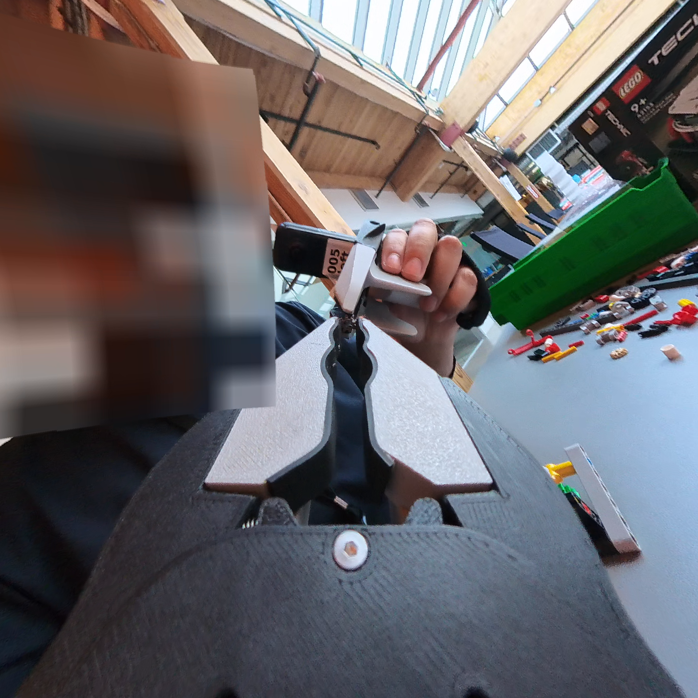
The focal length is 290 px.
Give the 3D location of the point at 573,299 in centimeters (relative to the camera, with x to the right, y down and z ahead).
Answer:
(37.6, -8.2, 48.9)

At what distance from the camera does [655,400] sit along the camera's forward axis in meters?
0.194

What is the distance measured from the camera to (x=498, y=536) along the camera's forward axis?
5.5cm

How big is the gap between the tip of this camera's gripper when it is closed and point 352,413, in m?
0.248

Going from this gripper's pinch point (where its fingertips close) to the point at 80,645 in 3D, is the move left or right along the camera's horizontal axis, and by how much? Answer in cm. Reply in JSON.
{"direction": "left", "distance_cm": 3.9}

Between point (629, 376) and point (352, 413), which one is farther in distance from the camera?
point (352, 413)

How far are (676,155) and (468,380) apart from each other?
0.846 meters

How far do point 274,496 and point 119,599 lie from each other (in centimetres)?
2.8

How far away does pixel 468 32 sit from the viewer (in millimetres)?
4134

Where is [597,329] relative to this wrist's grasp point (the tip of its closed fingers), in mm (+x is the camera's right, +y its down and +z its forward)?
(292, -9, 192)

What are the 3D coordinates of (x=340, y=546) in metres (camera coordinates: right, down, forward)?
(-0.002, 0.035, 0.051)

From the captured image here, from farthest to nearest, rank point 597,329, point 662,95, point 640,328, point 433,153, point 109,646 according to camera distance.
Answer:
point 433,153
point 662,95
point 597,329
point 640,328
point 109,646

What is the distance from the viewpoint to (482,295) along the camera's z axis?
23.9 cm

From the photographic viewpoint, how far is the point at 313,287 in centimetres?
359.3

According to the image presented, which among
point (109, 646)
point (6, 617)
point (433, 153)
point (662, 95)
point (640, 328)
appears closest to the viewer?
point (109, 646)

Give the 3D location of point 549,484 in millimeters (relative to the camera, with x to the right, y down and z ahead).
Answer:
(44, 30, 64)

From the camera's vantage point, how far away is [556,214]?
408.3 cm

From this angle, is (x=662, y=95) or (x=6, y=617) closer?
(x=6, y=617)

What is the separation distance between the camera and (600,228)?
42.3cm

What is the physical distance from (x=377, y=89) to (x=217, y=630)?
14.178 feet

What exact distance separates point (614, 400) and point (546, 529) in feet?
0.759

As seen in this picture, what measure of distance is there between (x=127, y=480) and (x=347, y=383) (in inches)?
10.05

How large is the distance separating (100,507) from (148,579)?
0.270 m

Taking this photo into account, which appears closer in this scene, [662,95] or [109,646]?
[109,646]

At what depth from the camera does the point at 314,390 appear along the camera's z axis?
0.296ft

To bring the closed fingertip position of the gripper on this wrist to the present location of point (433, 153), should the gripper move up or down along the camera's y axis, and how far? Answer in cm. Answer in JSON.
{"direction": "up", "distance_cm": 315.2}

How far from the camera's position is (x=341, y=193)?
4.284 metres
